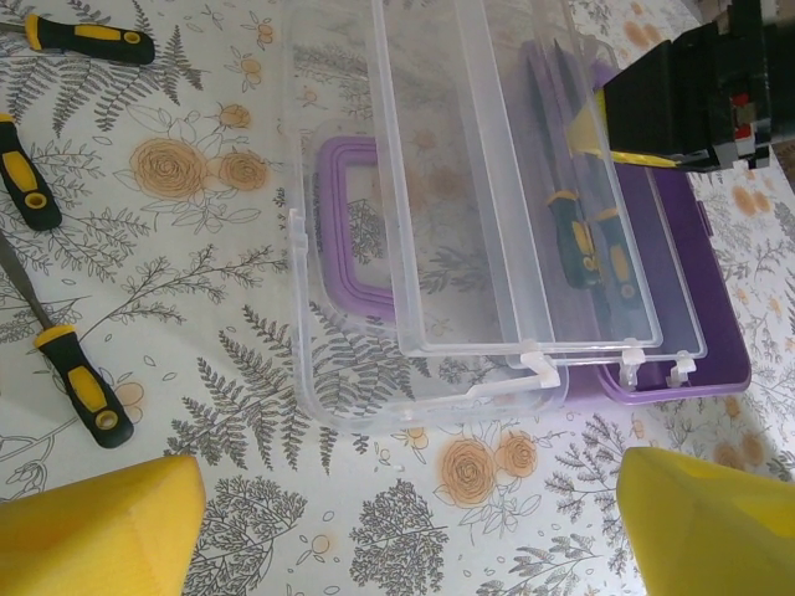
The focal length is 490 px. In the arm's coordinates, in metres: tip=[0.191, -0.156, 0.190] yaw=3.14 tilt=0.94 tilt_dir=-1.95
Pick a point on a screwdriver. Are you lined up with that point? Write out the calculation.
Screwdriver: at (101, 410)
Spot straight below the gripper: (250, 492)
Gap right in the picture ≈ -0.071 m
Gap up in the picture ≈ 0.033 m
Picture right, in the arm's axes = (cos(yaw), sin(yaw)) = (cos(3.14), sin(3.14)) = (-1.000, 0.002)
Picture up, in the arm's axes = (-sin(yaw), cos(yaw)) = (-0.002, -1.000)
Move = gap right × picture right + gap up × picture up = -0.071 × (-1.000, 0.002) + 0.033 × (-0.002, -1.000) = (0.071, -0.033) m
Goal = tip + move = (0.191, -0.156) + (0.071, -0.033) = (0.262, -0.189) m
Distance to move = √(0.071² + (-0.033)²) = 0.078 m
Lined up (within 0.02 m)? 0.078 ≥ 0.02, so no
